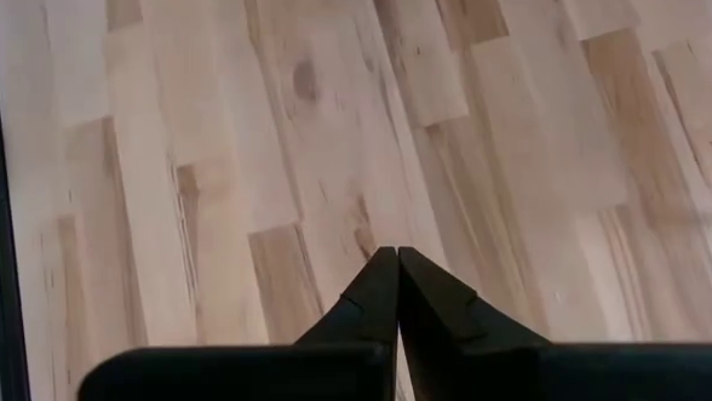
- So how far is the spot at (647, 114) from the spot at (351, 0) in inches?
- about 8.9 inches
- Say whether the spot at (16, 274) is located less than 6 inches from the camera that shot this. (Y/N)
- N
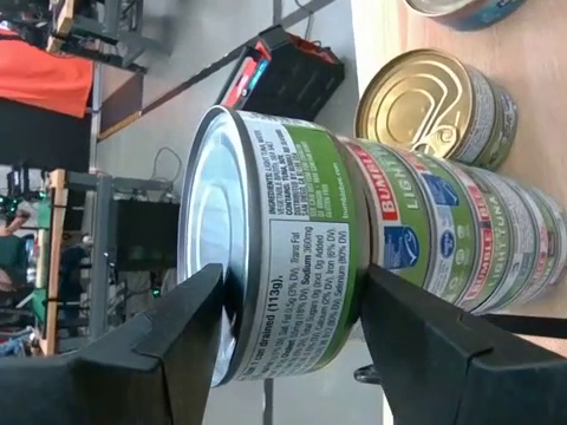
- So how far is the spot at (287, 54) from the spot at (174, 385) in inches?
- about 61.9 inches
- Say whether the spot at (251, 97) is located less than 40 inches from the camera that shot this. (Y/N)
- N
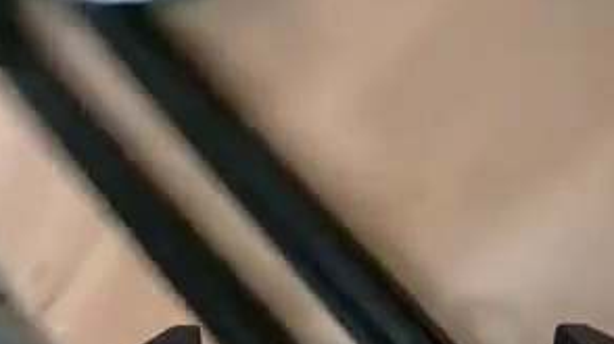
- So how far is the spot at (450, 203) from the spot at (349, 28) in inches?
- about 2.8 inches
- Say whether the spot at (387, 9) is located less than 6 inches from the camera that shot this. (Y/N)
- N
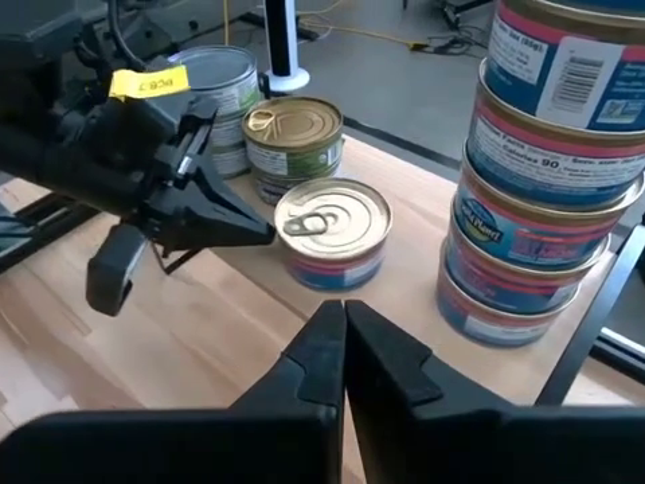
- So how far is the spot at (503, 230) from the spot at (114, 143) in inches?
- about 8.8 inches
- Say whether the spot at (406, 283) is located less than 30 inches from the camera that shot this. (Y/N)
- Y
